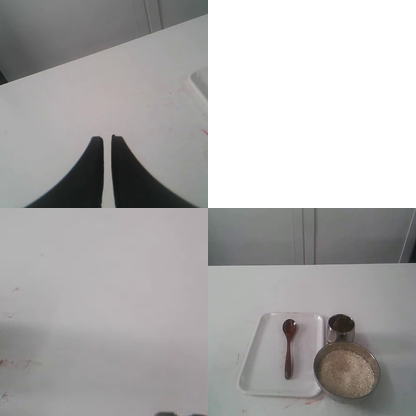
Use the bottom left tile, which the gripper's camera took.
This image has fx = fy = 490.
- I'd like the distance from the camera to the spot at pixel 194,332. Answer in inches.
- 16.7 inches.
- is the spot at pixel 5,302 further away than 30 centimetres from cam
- Yes.
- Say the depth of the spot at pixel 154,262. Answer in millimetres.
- 518 millimetres.
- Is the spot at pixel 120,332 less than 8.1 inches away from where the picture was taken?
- No.
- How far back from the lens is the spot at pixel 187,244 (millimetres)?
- 553 millimetres.
